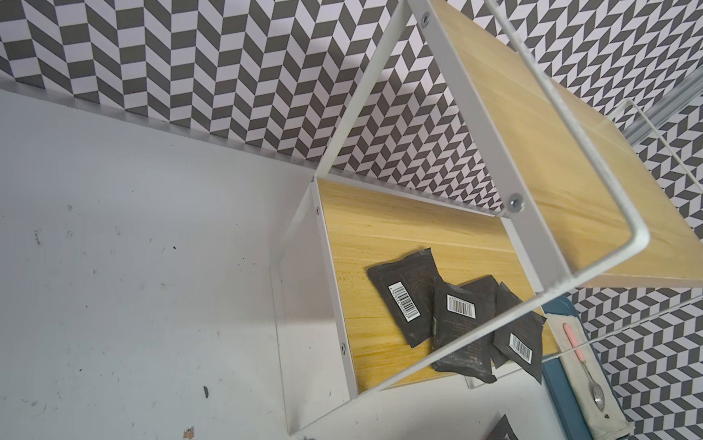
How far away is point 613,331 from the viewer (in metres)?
0.675

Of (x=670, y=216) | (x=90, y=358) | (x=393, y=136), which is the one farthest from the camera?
(x=393, y=136)

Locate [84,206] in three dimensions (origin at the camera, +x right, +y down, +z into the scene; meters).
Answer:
(-0.299, -0.011, 0.389)

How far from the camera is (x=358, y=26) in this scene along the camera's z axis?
448 millimetres

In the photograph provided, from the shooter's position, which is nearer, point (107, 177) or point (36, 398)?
point (36, 398)

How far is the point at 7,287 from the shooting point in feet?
1.049

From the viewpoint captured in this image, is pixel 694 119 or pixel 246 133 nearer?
pixel 246 133

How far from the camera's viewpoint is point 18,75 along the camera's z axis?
430 millimetres

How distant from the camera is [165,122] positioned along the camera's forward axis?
19.90 inches

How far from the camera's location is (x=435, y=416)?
1.395ft

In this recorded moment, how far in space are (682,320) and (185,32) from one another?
0.982 m

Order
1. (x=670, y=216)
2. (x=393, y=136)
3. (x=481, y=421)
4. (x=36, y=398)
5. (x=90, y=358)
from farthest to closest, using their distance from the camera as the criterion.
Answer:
(x=393, y=136), (x=481, y=421), (x=90, y=358), (x=36, y=398), (x=670, y=216)

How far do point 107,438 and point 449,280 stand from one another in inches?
13.99

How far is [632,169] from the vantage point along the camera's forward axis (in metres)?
0.276

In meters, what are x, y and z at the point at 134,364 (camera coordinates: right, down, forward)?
(-0.215, 0.136, 0.321)

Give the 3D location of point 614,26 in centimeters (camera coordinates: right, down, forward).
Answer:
(42.5, -29.1, 50.9)

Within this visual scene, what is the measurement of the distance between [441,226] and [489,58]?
217mm

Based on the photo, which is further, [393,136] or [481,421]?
[393,136]

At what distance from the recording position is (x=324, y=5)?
1.396 feet

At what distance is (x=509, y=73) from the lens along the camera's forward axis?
0.210 meters

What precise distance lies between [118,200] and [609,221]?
484 millimetres

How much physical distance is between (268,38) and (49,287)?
355 mm

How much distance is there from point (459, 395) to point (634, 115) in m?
0.686
